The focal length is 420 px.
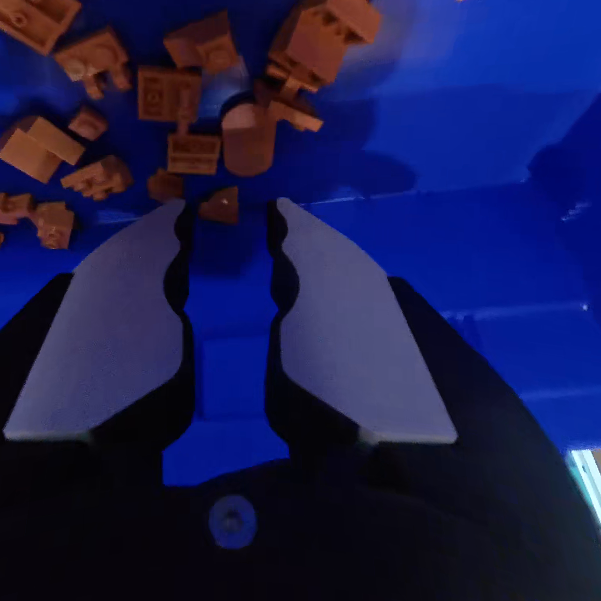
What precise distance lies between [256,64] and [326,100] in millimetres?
24

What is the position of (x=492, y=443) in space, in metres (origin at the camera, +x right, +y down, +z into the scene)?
(0.027, 0.020, 0.072)

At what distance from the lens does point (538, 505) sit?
0.07 metres

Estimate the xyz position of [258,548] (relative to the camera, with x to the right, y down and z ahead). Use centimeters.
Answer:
(-0.6, 2.7, 5.3)

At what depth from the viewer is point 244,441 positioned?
5.40 inches

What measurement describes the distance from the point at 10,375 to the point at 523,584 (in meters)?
0.07

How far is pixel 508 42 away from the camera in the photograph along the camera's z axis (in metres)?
0.11

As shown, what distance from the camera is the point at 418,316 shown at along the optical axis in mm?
91

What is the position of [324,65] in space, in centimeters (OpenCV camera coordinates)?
(0.6, -5.7, 9.4)

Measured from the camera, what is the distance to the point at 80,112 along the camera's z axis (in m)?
0.10

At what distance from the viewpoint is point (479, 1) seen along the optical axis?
0.310ft

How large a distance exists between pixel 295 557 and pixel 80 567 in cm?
2.4

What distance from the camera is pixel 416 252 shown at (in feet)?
0.52

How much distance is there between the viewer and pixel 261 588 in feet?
0.16

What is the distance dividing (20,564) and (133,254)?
0.205 ft

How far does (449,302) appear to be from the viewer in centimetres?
15.3
